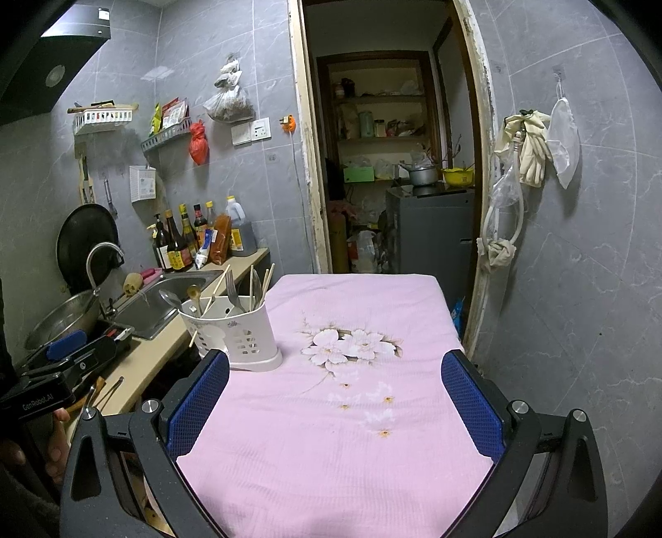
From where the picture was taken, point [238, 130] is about 85.6 cm away.
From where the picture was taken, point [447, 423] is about 29.3 cm away.
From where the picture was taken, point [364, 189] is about 211.5 cm away.
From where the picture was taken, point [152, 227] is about 93.6 cm away.
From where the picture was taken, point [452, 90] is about 127.5 cm away.
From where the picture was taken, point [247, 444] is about 29.2 cm away.
